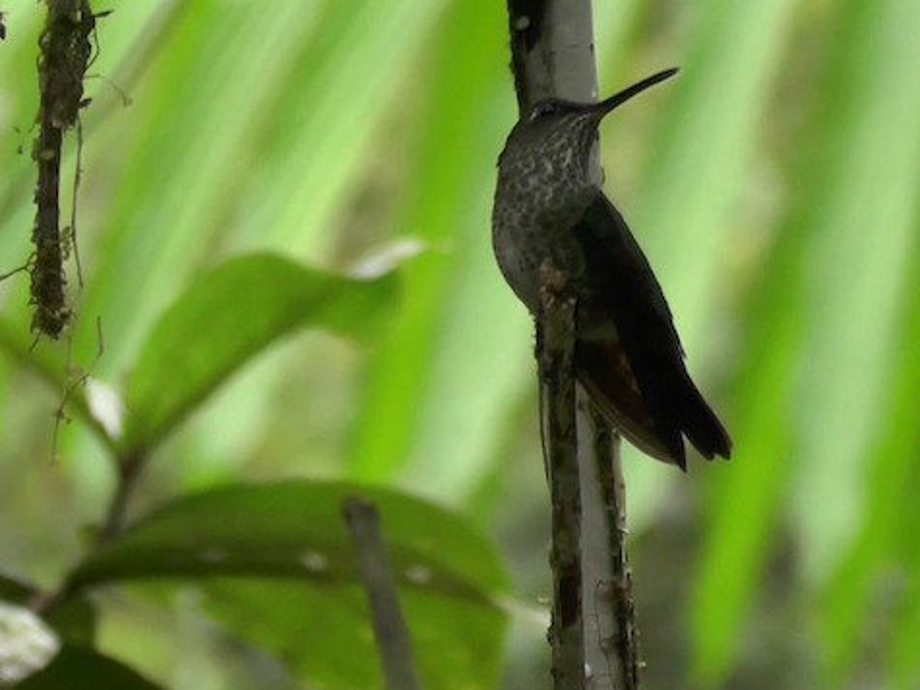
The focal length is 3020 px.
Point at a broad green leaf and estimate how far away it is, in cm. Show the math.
Location: (297, 539)
Edge pixels: (92, 555), (494, 551)
Size in the image = sqrt((494 - 92)^2 + (555 - 551)^2) = 402 px
True size: about 10.6 cm
Distance = focal length * true size / size in the image = 3020 * 10.6 / 402 = 79.6 cm
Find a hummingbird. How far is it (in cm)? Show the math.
Location: (597, 278)
Edge pixels: (527, 111), (682, 468)
Size in the image = sqrt((682 - 527)^2 + (468 - 111)^2) = 389 px
True size: about 8.3 cm
Distance = focal length * true size / size in the image = 3020 * 8.3 / 389 = 64.4 cm
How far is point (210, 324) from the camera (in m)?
0.80
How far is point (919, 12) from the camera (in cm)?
103.0
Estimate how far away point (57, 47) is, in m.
0.65
